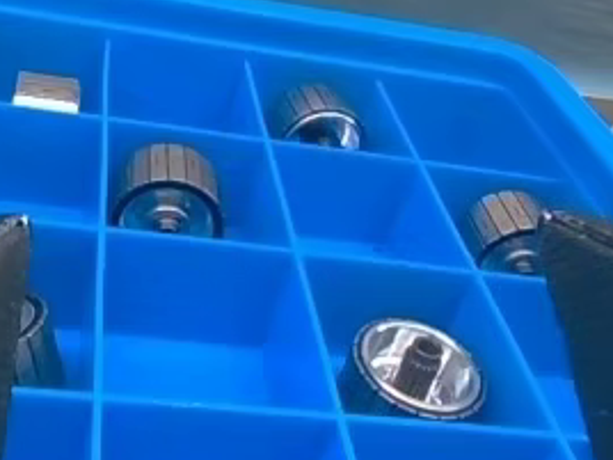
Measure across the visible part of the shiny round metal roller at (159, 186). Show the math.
Real span ~ 3.0 cm
Opposite edges: (119, 182), (219, 194)
Span in the image = sqrt((219 - 119)**2 + (194 - 182)**2) = 101 px
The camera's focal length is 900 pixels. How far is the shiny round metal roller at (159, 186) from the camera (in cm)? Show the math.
Depth = focal length * real span / span in the image = 900 * 3.0 / 101 = 26.7 cm
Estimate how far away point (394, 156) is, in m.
0.29
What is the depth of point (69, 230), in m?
0.23
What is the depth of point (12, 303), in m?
0.10
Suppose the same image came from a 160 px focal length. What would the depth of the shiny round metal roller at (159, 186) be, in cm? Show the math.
Depth = focal length * real span / span in the image = 160 * 3.0 / 101 = 4.8 cm
